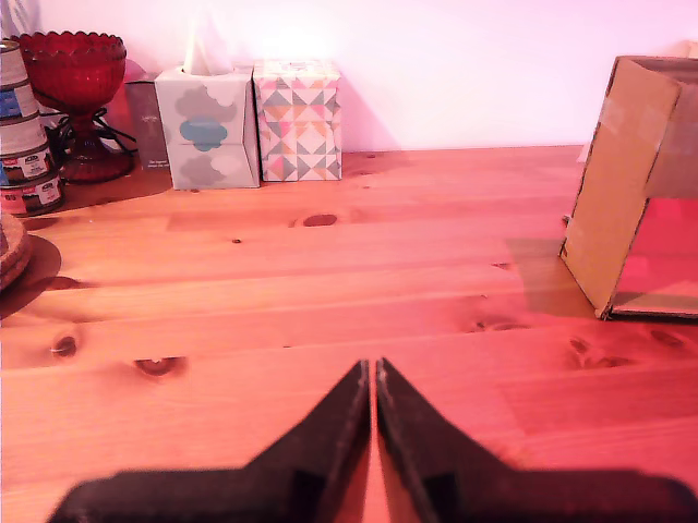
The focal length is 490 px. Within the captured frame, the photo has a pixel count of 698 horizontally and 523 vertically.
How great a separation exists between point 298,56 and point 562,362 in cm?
50.6

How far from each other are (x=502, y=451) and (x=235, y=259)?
0.907 ft

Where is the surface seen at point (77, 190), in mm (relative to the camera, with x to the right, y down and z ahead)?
(-317, -88, 572)

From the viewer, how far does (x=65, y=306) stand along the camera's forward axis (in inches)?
15.02

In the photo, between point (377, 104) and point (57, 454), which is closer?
point (57, 454)

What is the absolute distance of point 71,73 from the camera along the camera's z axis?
0.510m

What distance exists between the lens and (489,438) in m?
0.281

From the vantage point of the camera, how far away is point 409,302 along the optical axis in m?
0.391

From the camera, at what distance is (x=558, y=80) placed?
713mm

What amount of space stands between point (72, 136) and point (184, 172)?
14.5cm

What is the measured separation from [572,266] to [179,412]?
33.5cm

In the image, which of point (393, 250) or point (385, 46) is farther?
point (385, 46)

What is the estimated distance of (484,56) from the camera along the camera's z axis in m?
0.678

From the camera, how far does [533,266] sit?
1.440 ft

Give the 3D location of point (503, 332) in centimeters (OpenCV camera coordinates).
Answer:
(11.0, 4.9, 36.0)

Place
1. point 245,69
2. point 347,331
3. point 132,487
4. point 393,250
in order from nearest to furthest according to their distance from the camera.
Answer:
point 132,487 < point 347,331 < point 393,250 < point 245,69

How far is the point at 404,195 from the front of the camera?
573 millimetres
